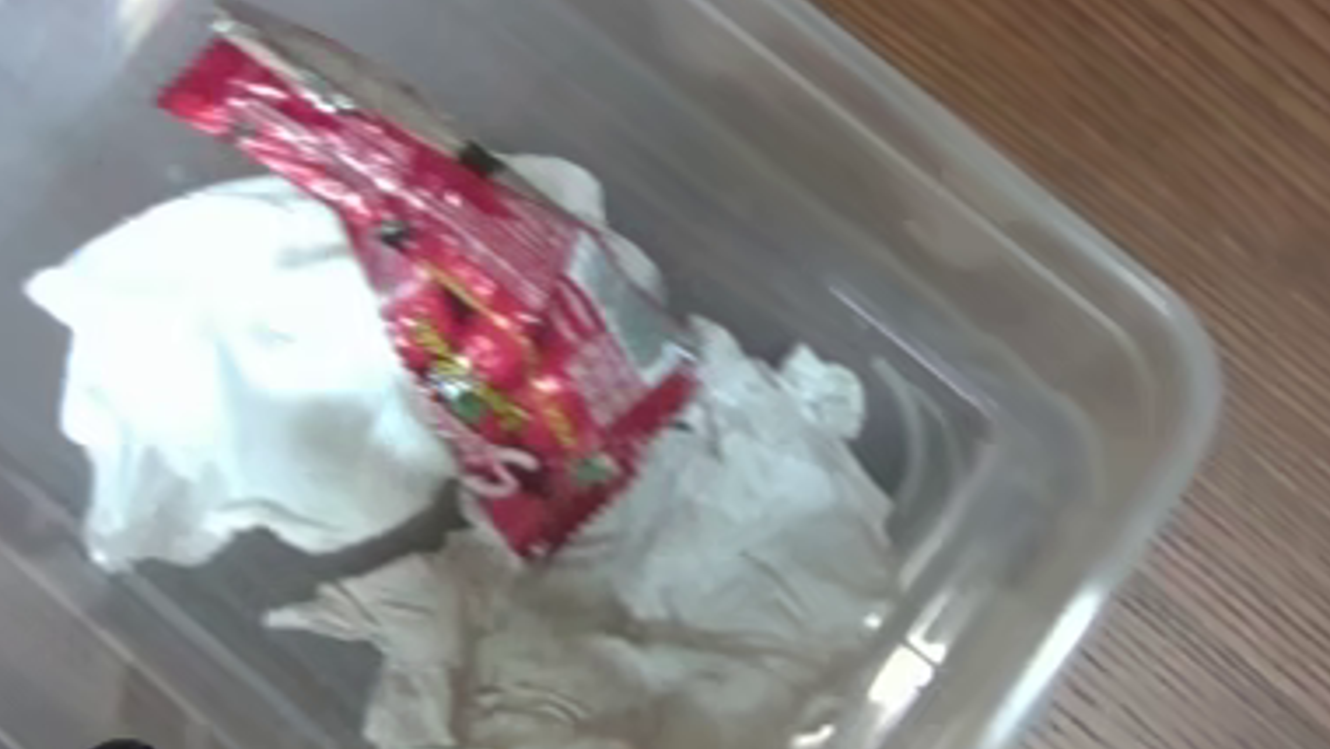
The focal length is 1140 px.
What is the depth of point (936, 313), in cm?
28.5
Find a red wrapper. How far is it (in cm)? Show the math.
Pixel: (544, 348)
Opposite edges: (264, 16), (625, 481)
Span in pixels = √((625 - 264)² + (481 - 16)²) = 589 px
Actual span ≈ 12.6 cm
Depth = focal length · actual span / span in pixels = 1140 · 12.6 / 589 = 24.4 cm
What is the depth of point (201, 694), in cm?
28.0
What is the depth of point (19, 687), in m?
0.281
